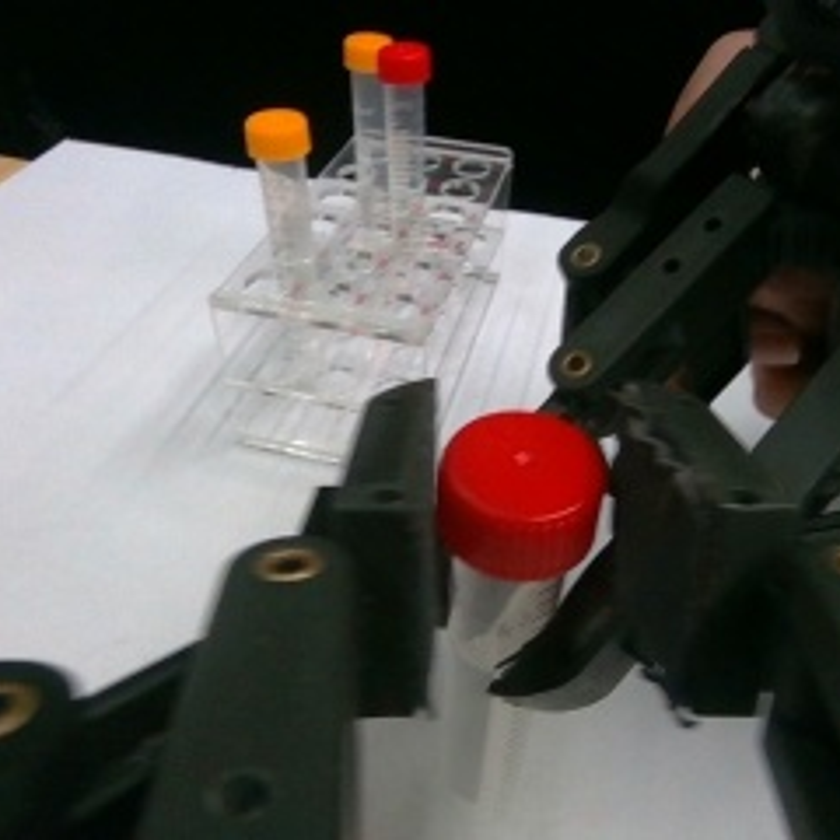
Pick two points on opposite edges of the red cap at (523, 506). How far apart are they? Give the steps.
Actual span ≈ 2.3 cm
Opposite edges: (523, 414), (523, 579)
Span in the image = 579 − 414 = 165 px
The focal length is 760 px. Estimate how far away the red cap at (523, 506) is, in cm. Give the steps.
Distance = focal length × actual span / span in the image = 760 × 2.3 / 165 = 10.6 cm
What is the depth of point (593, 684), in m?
0.11
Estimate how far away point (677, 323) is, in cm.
13.5
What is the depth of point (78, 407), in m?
0.32
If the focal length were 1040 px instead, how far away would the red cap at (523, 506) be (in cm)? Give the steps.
Distance = focal length × actual span / span in the image = 1040 × 2.3 / 165 = 14.5 cm
